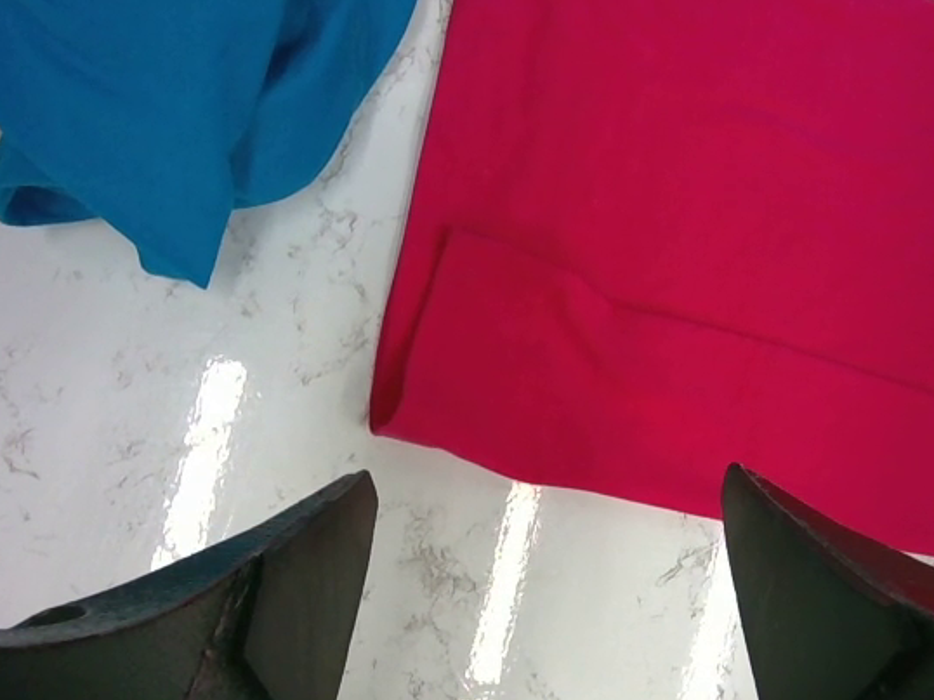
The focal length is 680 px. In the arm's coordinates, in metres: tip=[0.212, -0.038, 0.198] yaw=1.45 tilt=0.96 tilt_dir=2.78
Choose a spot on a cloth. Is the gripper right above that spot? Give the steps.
Cloth: pixel (155, 108)
Going straight down, the gripper lands at: (420, 457)
Offset right in the image ≈ -0.099 m
Offset up in the image ≈ 0.115 m
Image right, in the arm's axes = (cos(yaw), sin(yaw)) = (cos(1.45), sin(1.45)) = (0.121, 0.993)
Image up, in the arm's axes = (-sin(yaw), cos(yaw)) = (-0.993, 0.121)
Move = offset right × image right + offset up × image up = -0.099 × (0.121, 0.993) + 0.115 × (-0.993, 0.121) = (-0.126, -0.084) m
Goal = tip + move = (0.212, -0.038) + (-0.126, -0.084) = (0.086, -0.122) m
Length of the move = √((-0.126)² + (-0.084)²) = 0.151 m
Lined up (within 0.02 m)? 0.151 ≥ 0.02, so no
